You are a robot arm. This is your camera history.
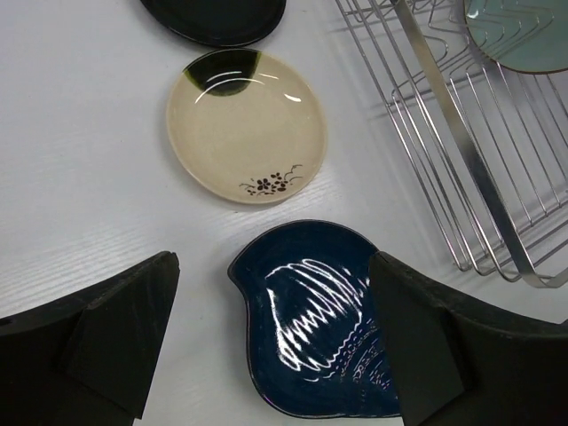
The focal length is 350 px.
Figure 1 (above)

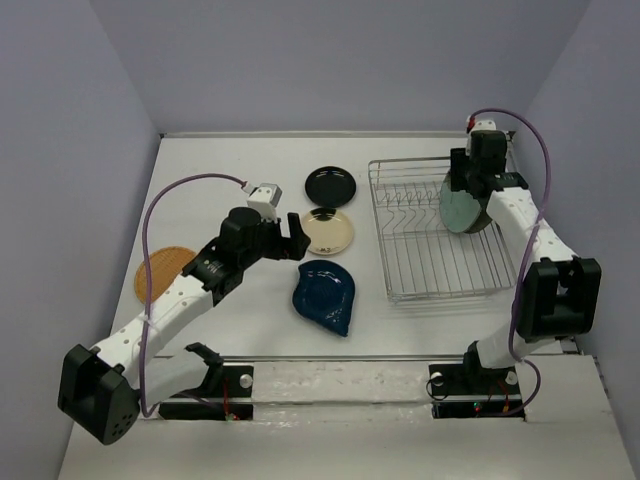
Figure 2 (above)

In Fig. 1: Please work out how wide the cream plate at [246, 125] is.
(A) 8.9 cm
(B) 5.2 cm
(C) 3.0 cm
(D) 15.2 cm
D
